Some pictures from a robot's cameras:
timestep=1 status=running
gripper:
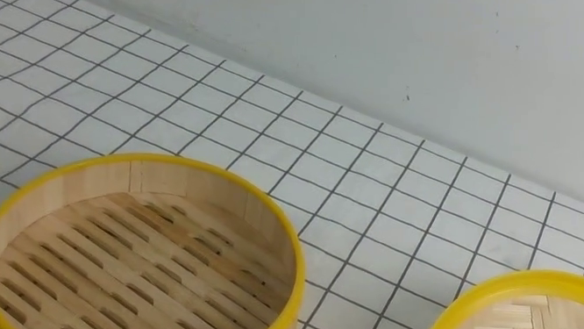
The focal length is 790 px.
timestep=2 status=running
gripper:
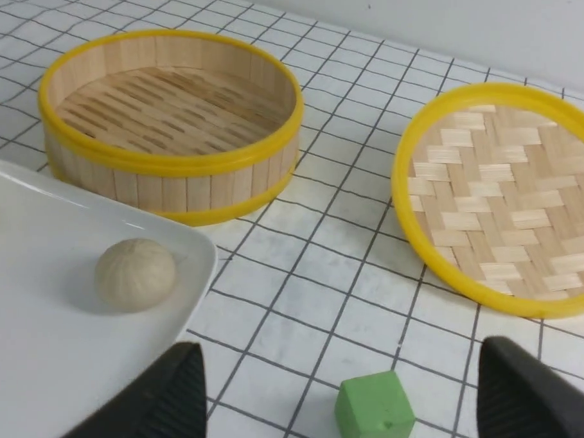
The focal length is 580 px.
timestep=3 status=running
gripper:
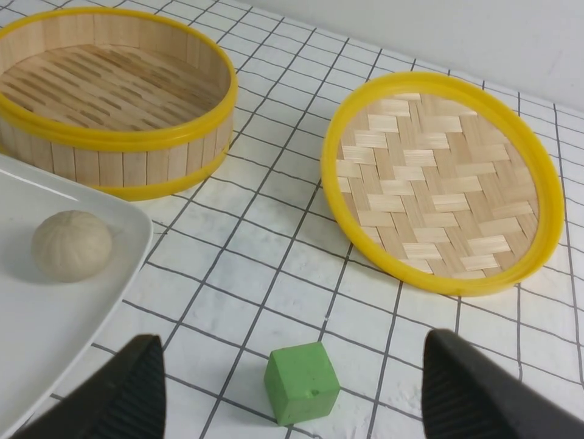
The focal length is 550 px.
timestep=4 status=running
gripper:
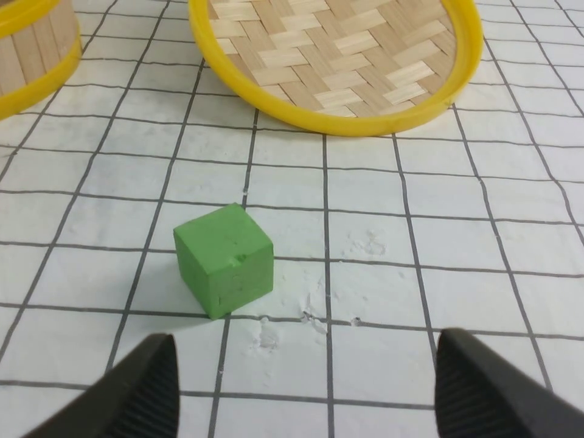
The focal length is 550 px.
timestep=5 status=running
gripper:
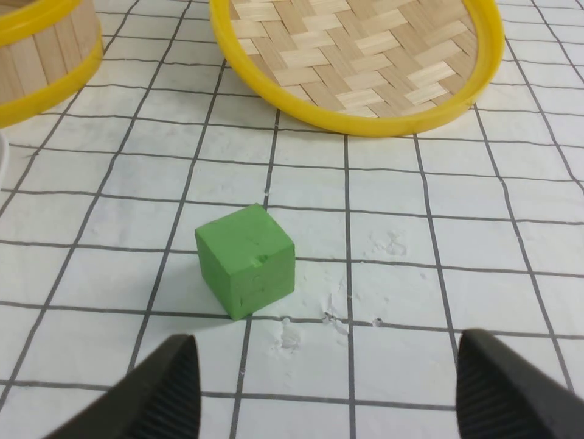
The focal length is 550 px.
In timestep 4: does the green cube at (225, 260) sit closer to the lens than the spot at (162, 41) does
yes
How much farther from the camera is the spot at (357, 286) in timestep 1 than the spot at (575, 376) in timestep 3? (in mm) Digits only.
240
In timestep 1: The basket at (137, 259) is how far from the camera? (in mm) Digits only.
612
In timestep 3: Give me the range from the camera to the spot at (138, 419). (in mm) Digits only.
96
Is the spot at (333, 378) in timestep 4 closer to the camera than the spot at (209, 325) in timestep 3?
yes
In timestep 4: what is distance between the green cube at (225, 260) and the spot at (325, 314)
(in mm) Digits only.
59
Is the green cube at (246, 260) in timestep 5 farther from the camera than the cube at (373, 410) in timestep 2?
no
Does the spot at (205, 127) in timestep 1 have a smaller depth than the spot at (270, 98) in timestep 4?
no
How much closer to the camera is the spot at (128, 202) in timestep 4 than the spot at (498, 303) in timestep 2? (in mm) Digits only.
119
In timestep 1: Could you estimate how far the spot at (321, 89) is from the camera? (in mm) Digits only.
886
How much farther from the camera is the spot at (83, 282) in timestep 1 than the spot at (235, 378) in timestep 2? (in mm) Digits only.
209
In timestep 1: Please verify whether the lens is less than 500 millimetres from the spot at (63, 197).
no
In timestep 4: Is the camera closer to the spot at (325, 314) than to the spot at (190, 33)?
yes
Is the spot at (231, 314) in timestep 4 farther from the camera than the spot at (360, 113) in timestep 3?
no
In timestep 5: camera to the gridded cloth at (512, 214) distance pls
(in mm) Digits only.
322
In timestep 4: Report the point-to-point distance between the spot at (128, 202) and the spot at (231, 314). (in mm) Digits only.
102
